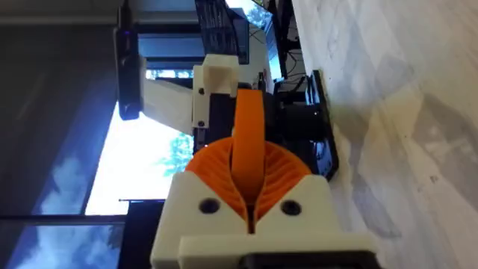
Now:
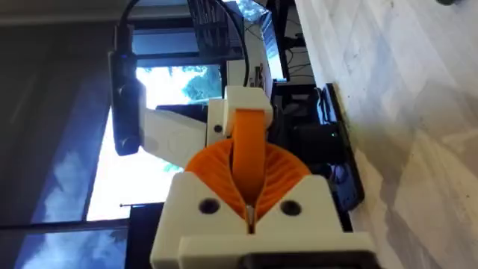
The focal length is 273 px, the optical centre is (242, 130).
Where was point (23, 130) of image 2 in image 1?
[29, 124]
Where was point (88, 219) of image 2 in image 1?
[87, 213]
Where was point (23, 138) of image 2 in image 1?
[29, 132]
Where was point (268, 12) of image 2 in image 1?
[269, 14]
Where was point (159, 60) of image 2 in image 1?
[166, 63]
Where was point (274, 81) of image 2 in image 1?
[274, 81]
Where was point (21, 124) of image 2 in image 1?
[28, 118]
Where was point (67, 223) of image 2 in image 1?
[67, 216]
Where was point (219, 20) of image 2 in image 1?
[225, 25]
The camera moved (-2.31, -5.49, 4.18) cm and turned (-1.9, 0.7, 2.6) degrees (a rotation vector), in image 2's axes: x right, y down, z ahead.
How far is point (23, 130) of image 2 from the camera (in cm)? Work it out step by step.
In image 1: (29, 124)
Lens distortion: small
Corrected for the turn = (29, 124) rotated by (1.9, -0.7, -2.6) degrees = (23, 125)
Shift in y = 125 - 130 = -5 px, too small to triangulate
Depth by eye ~ 291.4 cm
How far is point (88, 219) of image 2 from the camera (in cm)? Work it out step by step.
In image 1: (87, 213)
Lens distortion: small
Corrected for the turn = (87, 213) rotated by (1.9, -0.7, -2.6) degrees = (88, 211)
Shift in y = 211 - 219 = -8 px, too small to triangulate
Depth by eye ~ 254.7 cm
